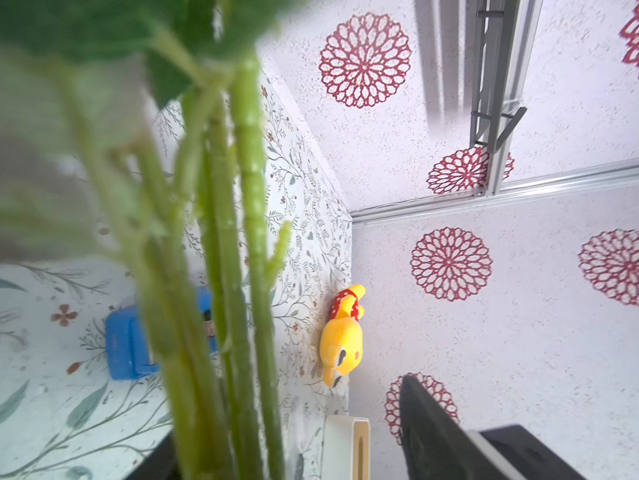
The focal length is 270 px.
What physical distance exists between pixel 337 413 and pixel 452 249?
1.627 feet

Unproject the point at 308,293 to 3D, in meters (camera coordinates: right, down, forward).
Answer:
(-0.022, 0.098, 0.527)

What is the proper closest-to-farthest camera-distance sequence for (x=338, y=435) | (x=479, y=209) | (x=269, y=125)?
(x=269, y=125)
(x=338, y=435)
(x=479, y=209)

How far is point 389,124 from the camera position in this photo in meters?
0.587

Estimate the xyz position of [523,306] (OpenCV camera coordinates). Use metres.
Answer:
(0.485, 0.147, 0.632)

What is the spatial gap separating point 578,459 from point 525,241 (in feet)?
1.395

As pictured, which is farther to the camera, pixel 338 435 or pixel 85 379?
pixel 338 435

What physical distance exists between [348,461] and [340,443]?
0.093 ft

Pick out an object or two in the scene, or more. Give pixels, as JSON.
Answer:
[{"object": "stems", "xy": [247, 208]}]

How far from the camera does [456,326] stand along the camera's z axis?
0.677 m

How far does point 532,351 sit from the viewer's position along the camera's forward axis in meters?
0.595

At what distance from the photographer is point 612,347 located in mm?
547

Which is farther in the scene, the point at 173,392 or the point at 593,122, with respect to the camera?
the point at 593,122

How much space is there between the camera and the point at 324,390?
54.4 cm

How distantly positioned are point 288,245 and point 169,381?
41.5 centimetres

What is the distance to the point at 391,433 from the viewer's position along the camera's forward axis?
0.653 m

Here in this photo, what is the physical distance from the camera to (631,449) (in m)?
0.490

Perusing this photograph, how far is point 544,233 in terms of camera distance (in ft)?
2.194
